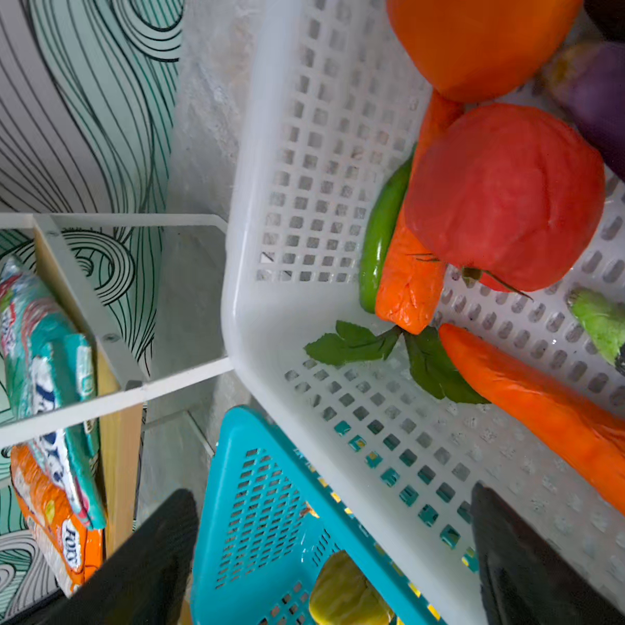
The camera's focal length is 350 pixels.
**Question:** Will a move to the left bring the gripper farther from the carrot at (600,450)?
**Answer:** Yes

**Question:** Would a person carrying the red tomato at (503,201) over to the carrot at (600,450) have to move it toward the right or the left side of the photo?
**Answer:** Right

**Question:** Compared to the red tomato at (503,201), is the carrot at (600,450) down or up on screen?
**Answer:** Down

